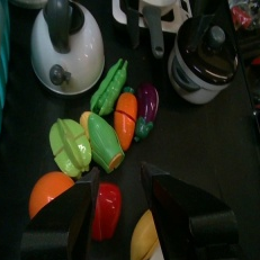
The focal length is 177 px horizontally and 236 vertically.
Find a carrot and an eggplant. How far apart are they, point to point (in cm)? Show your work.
Carrot: pixel (126, 110), depth ≈ 26.5 cm
Eggplant: pixel (146, 106), depth ≈ 27.8 cm
Gap in the image plane ≈ 3.3 cm
Depth gap = 27.8 − 26.5 = 1.3 cm
Distance = √(gap in the image plane² + depth gap²) = √(3.3² + 1.3²) = 3.5 cm
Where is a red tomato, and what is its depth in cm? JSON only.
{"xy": [107, 209], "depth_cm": 20.7}
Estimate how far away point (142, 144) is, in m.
0.288
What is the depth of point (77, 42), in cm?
25.1
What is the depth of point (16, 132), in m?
0.258
